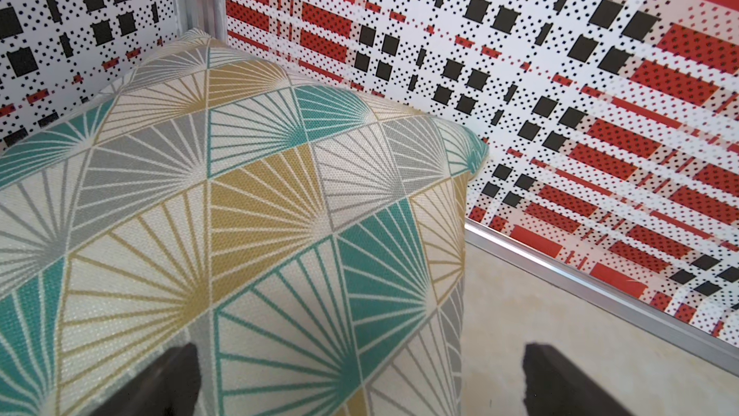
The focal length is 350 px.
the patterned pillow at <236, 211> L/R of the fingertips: left
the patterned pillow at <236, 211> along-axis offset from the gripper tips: 108 mm
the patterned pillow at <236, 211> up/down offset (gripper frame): 26 mm down
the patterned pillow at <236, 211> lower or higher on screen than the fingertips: higher
